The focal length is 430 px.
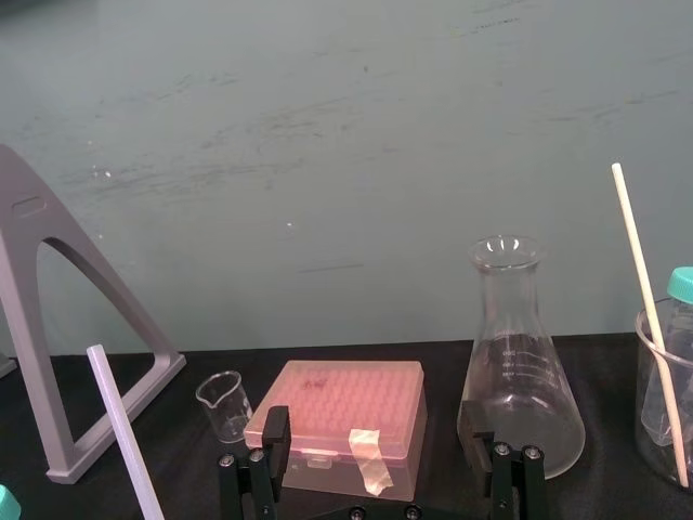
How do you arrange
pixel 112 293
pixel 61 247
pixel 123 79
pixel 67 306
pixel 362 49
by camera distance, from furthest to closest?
1. pixel 67 306
2. pixel 123 79
3. pixel 362 49
4. pixel 112 293
5. pixel 61 247

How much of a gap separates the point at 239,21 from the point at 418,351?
0.506 metres

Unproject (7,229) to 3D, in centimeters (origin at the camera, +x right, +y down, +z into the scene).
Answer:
(-26.4, -2.9, 32.4)

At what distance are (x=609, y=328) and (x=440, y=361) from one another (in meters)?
0.400

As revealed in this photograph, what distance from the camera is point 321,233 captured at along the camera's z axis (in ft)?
2.306

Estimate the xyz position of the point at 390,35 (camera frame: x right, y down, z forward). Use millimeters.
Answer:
(51, -301, 550)

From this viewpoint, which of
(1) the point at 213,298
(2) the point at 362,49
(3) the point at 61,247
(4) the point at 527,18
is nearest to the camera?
(3) the point at 61,247

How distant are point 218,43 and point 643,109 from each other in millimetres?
571

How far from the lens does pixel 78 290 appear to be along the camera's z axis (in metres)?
0.899

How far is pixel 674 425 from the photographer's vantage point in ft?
0.779

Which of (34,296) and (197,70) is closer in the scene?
(34,296)

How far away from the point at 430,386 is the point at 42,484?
13.69 inches

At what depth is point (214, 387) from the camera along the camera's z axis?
0.374 metres

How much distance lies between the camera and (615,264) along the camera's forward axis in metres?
0.608

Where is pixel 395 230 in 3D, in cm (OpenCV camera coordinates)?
(7.0, -5.7, 66.9)

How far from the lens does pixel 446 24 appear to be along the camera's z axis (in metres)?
0.529

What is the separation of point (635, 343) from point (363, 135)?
425mm

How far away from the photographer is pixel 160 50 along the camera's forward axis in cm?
63.1

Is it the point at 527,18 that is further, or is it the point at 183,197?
the point at 183,197

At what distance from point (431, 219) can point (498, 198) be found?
100 millimetres

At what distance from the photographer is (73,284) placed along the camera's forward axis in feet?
2.931

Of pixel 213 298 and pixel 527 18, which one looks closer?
pixel 527 18

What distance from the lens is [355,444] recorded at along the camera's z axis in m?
0.268
